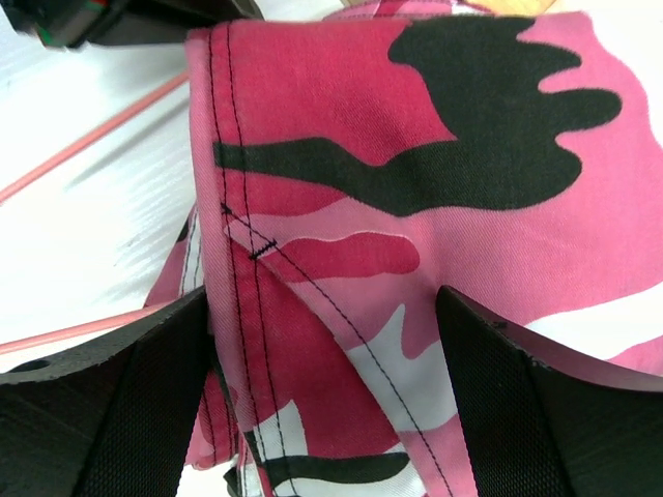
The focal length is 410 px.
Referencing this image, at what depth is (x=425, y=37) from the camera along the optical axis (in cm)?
15.0

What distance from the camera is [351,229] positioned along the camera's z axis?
13.2cm

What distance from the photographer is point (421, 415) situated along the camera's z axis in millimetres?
136

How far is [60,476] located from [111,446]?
11 millimetres

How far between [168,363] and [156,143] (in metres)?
0.151

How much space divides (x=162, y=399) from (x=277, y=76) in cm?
10.7

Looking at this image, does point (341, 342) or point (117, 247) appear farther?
point (117, 247)

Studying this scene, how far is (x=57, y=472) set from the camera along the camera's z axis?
0.068 metres

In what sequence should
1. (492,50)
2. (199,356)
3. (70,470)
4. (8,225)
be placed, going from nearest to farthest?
(70,470) → (199,356) → (492,50) → (8,225)

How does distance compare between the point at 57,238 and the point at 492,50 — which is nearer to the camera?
the point at 492,50

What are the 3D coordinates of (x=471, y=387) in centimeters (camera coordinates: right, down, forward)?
(3.9, 3.9, 11.3)

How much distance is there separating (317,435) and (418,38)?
0.144m

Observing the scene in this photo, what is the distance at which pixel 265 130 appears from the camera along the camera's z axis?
0.133m

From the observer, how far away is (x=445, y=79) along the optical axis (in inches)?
5.80

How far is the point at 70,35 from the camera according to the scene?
0.137 meters

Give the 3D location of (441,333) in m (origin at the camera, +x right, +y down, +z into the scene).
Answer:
(0.038, 0.030, 0.141)

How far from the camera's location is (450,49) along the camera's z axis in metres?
0.150
